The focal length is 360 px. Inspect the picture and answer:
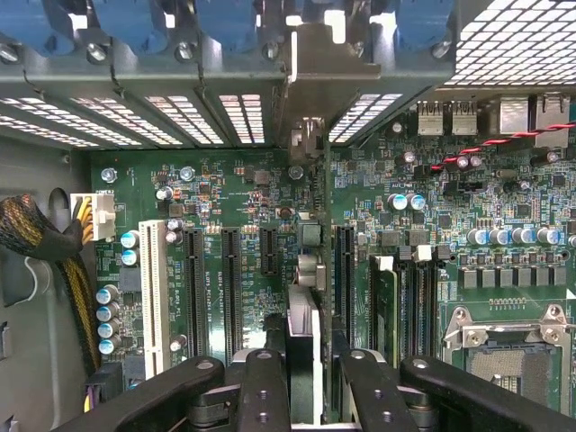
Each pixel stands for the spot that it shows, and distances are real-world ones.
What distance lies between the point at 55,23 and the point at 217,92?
0.123 feet

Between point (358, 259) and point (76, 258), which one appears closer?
point (76, 258)

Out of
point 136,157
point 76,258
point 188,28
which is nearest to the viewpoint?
point 188,28

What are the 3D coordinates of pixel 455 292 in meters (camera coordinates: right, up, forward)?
(0.096, -0.041, 0.200)

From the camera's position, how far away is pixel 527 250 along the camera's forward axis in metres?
0.200

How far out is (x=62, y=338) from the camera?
0.173 meters

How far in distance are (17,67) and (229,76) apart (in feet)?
0.161

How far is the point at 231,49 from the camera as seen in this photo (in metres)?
0.080

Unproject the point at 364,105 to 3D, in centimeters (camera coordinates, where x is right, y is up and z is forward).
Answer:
(2.4, 3.6, 11.2)

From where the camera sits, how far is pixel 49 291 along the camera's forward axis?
16.5cm

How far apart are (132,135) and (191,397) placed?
10.8 centimetres

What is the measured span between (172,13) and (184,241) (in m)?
0.128

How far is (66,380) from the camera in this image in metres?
0.174

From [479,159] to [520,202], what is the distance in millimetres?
41

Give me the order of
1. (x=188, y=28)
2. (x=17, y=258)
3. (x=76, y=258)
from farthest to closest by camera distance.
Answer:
(x=76, y=258), (x=17, y=258), (x=188, y=28)

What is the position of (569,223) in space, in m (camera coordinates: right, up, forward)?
(0.161, -0.002, 0.199)

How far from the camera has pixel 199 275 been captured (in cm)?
19.2

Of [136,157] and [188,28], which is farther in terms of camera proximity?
[136,157]

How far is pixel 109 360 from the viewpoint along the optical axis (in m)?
0.192

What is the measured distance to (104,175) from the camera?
0.613 ft

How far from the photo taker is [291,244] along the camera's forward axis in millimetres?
195

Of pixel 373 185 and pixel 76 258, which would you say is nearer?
pixel 76 258

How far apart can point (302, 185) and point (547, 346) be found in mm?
168
